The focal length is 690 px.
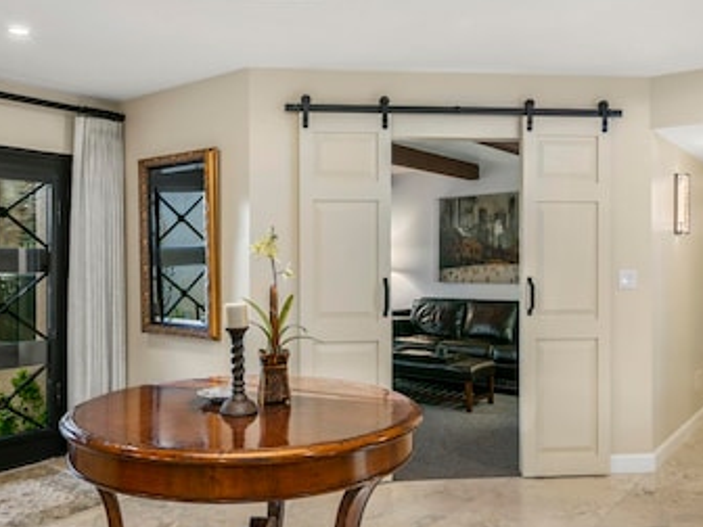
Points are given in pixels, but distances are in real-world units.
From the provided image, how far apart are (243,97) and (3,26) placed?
1257 mm

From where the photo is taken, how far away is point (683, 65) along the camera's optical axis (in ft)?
12.9

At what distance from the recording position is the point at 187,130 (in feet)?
13.8

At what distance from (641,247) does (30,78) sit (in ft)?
12.3

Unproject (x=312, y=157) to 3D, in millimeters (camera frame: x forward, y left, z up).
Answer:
(3875, 224, 588)

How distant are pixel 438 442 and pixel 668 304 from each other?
173 centimetres

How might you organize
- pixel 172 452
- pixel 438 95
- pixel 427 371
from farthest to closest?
pixel 427 371, pixel 438 95, pixel 172 452

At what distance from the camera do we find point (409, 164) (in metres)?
6.57

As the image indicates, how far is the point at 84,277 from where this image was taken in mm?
4251

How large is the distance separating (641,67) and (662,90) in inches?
10.9

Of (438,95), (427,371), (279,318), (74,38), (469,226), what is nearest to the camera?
(279,318)

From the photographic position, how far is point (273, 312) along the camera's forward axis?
2224 mm

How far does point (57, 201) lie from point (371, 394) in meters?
2.86

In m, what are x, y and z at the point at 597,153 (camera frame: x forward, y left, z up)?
(4.11, -1.41, 0.63)

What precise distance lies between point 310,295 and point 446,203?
429 cm

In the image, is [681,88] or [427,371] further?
[427,371]

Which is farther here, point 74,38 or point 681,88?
point 681,88

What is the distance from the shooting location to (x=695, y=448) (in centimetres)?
467

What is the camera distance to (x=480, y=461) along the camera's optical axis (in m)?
4.33

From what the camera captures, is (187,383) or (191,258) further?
(191,258)

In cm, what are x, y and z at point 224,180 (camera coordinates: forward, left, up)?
(397, 74, 48)

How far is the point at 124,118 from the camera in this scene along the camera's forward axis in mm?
4576

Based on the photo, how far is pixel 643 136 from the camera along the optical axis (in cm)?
418
